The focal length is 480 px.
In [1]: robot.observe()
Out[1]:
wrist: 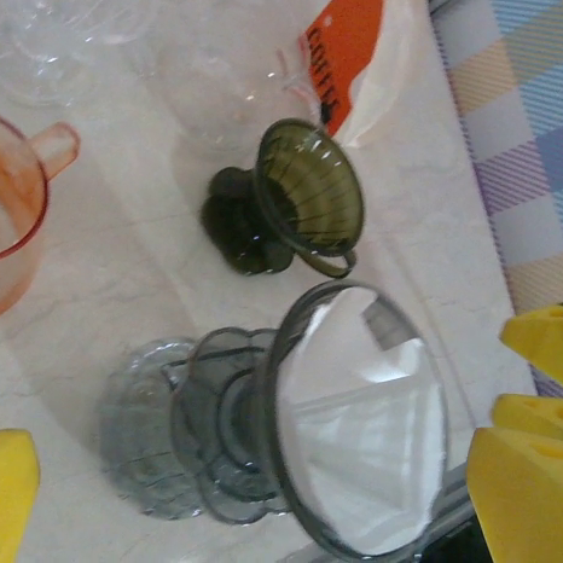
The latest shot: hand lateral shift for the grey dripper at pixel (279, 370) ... 1.0cm right
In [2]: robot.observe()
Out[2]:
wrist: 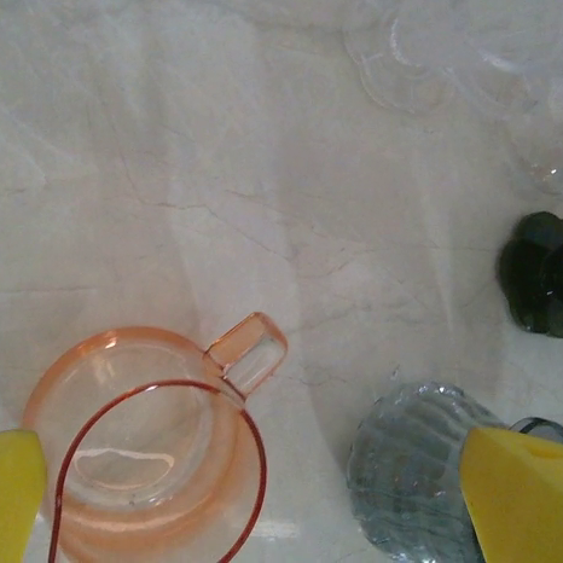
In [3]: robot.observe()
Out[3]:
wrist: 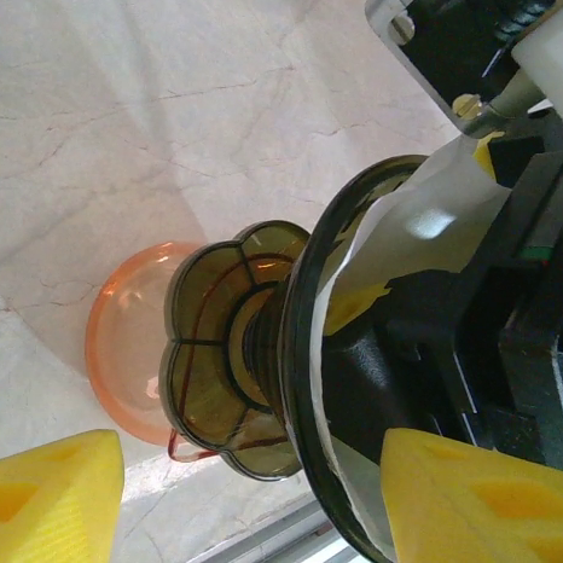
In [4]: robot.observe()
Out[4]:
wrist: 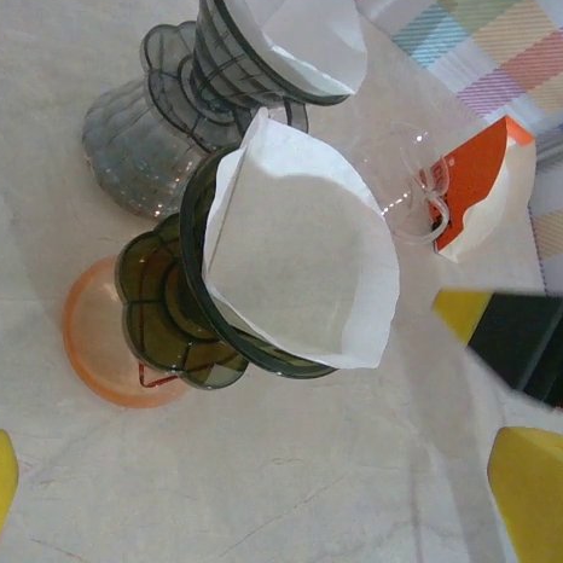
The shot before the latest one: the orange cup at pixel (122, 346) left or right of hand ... Left
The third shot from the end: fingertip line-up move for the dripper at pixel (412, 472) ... 8.5cm right, then 12.7cm down
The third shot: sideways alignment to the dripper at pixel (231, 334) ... 0.6cm left
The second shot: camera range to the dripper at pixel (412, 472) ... 24.4cm
